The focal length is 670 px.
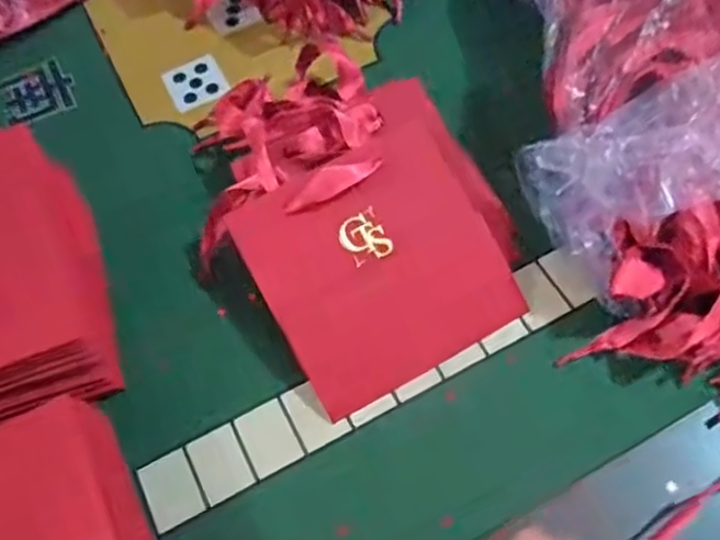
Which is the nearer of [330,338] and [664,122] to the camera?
[664,122]

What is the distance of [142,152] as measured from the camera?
23.70 inches

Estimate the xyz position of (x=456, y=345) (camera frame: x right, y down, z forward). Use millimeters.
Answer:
(59, 46, 414)

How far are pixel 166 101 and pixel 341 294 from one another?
0.222 meters

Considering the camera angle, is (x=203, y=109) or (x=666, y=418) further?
(x=203, y=109)

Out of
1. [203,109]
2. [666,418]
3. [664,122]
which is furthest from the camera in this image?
[203,109]

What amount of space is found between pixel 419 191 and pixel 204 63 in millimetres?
222

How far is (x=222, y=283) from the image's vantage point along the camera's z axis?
0.433 meters

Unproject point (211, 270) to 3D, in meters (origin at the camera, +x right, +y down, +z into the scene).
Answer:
(-0.096, 0.000, 0.435)

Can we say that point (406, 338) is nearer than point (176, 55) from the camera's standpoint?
Yes

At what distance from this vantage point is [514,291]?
16.45 inches

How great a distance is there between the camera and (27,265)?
1.323ft

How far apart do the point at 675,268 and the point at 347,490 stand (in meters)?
0.226

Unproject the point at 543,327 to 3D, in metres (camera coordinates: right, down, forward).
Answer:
(0.113, 0.035, 0.419)

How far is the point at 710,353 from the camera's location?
379 millimetres

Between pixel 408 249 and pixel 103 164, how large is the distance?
324mm

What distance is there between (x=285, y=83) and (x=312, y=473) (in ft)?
0.937

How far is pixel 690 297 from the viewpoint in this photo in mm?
388

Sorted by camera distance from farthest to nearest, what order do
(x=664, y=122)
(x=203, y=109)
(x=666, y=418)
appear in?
1. (x=203, y=109)
2. (x=666, y=418)
3. (x=664, y=122)

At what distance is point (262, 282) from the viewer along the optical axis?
39.9cm

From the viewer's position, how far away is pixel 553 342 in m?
0.416

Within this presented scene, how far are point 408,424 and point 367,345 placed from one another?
5.3cm

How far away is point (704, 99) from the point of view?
340 millimetres
